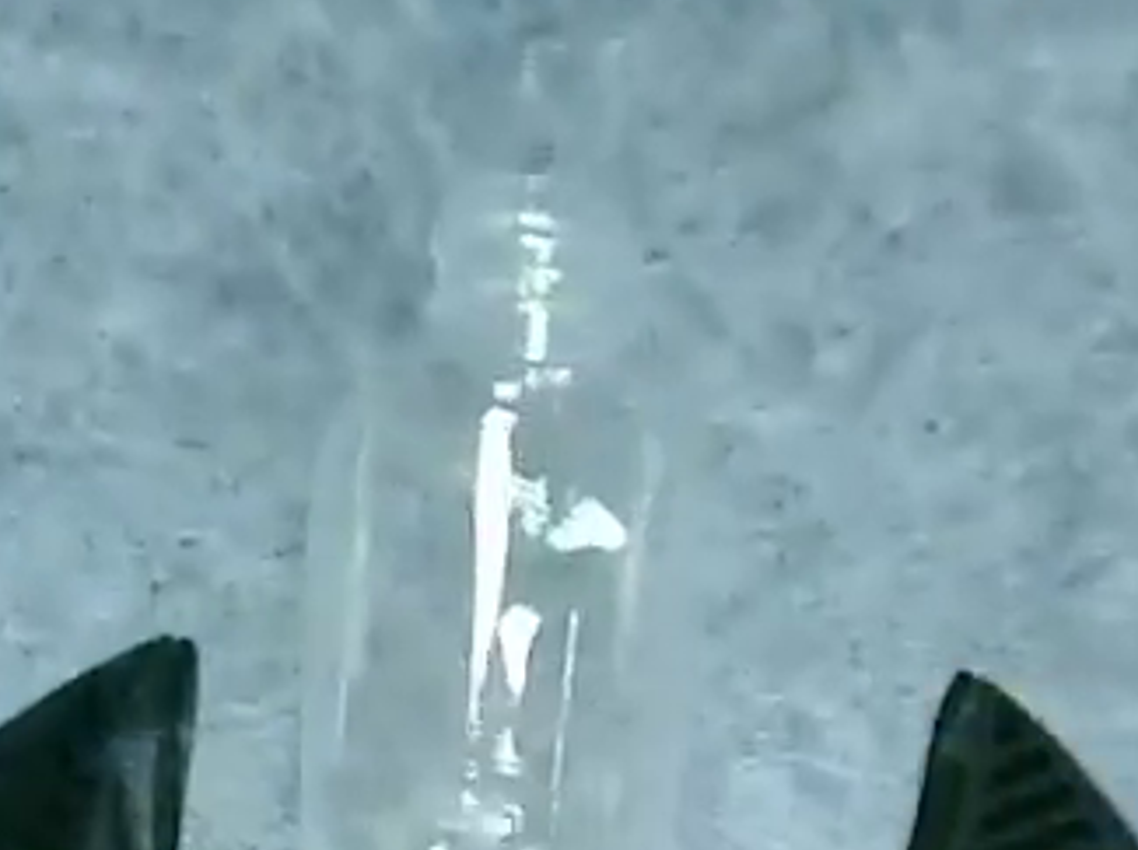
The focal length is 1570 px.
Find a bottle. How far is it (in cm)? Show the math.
Position in the image: (484, 767)
Endpoints: (309, 675), (635, 675)
Span in the image = 635 - 309 = 326 px
True span ≈ 4.0 cm
Depth = focal length × true span / span in the image = 1570 × 4.0 / 326 = 19.3 cm
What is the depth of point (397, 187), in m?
0.166
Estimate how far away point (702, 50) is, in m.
0.156
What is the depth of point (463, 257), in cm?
16.9
